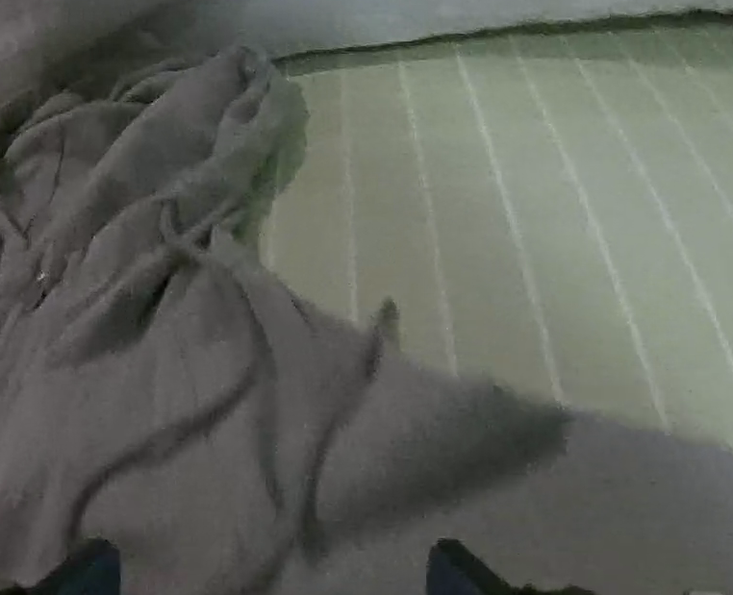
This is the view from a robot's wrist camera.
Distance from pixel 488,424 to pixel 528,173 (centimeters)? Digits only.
16
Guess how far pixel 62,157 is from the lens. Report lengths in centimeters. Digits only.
39
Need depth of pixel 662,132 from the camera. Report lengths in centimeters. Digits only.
38
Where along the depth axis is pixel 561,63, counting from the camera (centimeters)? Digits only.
44
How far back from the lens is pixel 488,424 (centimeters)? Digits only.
25
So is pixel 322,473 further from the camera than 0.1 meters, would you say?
yes
